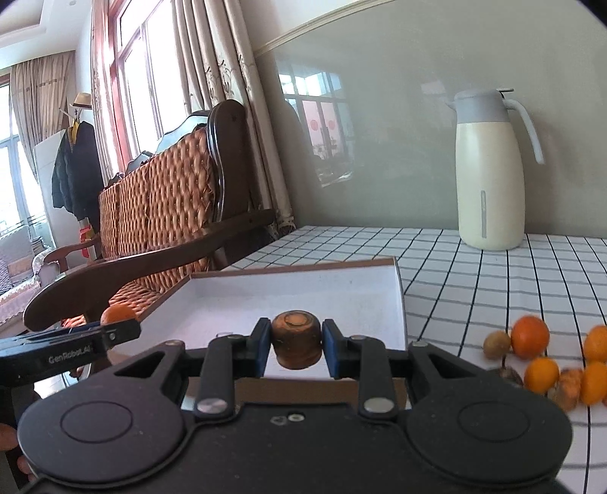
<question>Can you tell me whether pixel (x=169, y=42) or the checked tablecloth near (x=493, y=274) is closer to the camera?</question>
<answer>the checked tablecloth near (x=493, y=274)</answer>
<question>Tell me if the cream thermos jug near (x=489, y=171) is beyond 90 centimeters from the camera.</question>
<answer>nope</answer>
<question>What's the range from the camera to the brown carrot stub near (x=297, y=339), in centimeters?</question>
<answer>~12.3 centimeters</answer>
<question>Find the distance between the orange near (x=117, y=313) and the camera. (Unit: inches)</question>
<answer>~8.5 inches</answer>
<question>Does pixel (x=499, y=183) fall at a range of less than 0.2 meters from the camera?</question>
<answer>nope</answer>
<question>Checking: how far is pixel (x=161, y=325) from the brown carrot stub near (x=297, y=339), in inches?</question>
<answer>~12.8 inches</answer>
